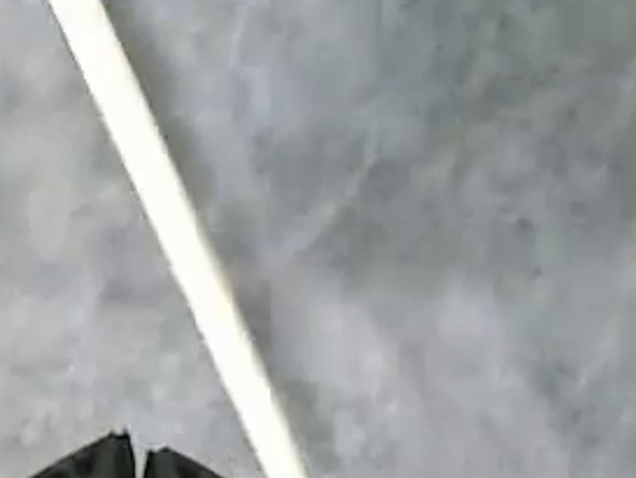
Query: Where along the depth axis is the pale chopstick seen at (x=147, y=185), counting from the camera? Tell me briefly.
Result: Maybe 149 mm.
Query: What's the range from the camera to the point at (x=64, y=110)? Tell me briefly.
Result: Roughly 144 mm.
Query: Depth reading at the point at (x=78, y=215)? Answer in a sentence.
Result: The depth is 150 mm.
Query: Estimate depth: the point at (x=453, y=329). Answer in a sentence.
Result: That's 162 mm.
Query: What's the depth to the point at (x=19, y=208)? Answer in a sentence.
Result: It's roughly 149 mm from the lens.
